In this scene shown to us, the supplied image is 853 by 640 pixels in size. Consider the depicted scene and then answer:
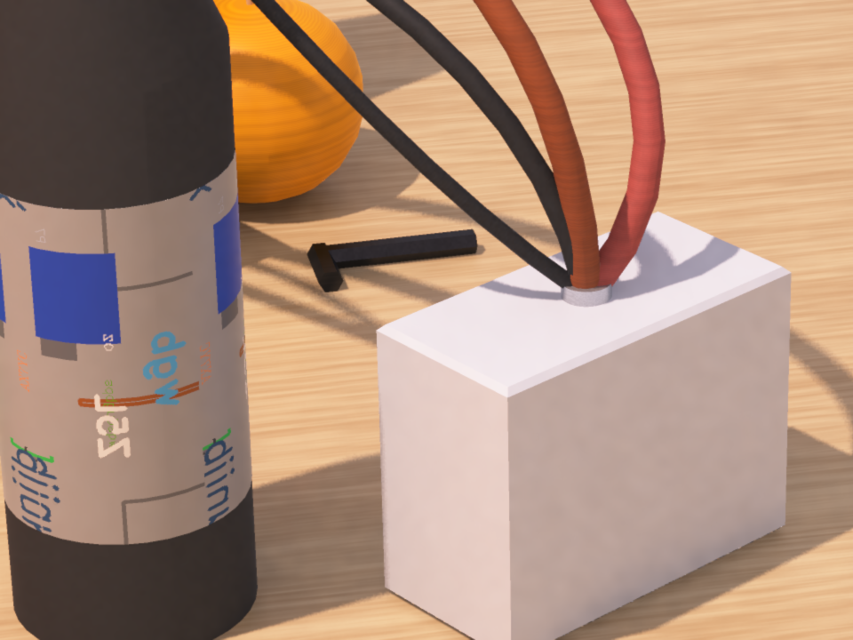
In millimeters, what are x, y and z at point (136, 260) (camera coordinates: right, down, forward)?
(-83, -17, 1060)

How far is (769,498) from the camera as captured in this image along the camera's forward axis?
3.831 feet

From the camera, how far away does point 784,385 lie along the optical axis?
3.784 ft

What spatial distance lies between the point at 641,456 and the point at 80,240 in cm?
18.7

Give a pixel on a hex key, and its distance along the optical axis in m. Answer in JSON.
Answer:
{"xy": [386, 252], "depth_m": 1.352}

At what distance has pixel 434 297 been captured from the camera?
52.40 inches

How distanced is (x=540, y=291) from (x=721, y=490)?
0.088 metres

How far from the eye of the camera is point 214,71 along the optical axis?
3.465 feet

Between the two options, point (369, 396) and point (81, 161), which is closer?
point (81, 161)

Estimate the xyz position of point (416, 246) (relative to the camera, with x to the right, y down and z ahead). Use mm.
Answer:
(-4, -27, 1354)

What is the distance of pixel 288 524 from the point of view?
1.189 meters

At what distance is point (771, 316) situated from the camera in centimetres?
113.8

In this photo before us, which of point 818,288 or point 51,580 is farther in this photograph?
point 818,288

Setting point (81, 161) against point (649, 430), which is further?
point (649, 430)

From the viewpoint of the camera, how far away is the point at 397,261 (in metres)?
1.357

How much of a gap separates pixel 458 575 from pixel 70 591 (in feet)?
0.382

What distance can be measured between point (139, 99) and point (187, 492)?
129mm

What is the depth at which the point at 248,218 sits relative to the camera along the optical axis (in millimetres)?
1393
